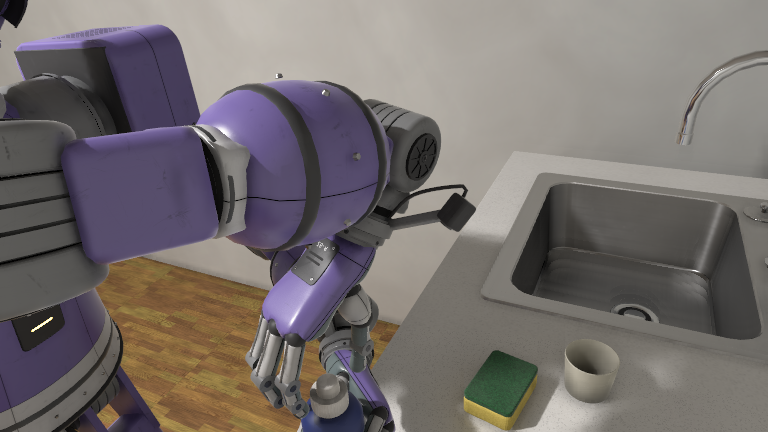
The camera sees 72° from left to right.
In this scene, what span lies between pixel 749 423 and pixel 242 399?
1.63m

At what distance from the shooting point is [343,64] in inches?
69.31

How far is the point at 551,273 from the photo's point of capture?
3.991 feet

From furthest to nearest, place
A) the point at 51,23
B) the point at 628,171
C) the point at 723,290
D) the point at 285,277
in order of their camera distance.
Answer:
the point at 51,23 → the point at 628,171 → the point at 723,290 → the point at 285,277

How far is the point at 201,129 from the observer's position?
30.5cm

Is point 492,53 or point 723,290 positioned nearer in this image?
point 723,290

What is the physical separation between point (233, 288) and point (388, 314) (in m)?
0.79

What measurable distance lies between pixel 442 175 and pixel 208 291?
1.34 m

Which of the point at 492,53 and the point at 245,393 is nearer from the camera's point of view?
the point at 492,53

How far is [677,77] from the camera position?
4.469 feet

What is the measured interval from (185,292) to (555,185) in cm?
188.7

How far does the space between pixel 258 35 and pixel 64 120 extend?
55.76 inches

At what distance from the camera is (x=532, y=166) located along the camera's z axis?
1.33 metres

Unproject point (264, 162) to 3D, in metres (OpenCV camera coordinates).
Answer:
(-0.070, -0.031, 0.309)

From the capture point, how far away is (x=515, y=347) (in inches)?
30.41

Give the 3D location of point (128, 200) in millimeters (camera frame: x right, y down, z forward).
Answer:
(-130, -8, 269)

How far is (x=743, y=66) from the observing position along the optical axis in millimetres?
792

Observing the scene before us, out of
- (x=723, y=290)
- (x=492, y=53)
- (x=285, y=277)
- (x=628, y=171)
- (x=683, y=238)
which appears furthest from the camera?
(x=492, y=53)

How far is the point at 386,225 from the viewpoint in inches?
17.46

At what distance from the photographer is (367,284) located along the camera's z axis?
217.9 centimetres

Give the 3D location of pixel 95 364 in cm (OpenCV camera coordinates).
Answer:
(-38.5, 19.8, 70.6)

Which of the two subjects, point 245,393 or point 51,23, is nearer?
point 245,393

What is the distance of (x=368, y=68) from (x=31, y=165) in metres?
1.56
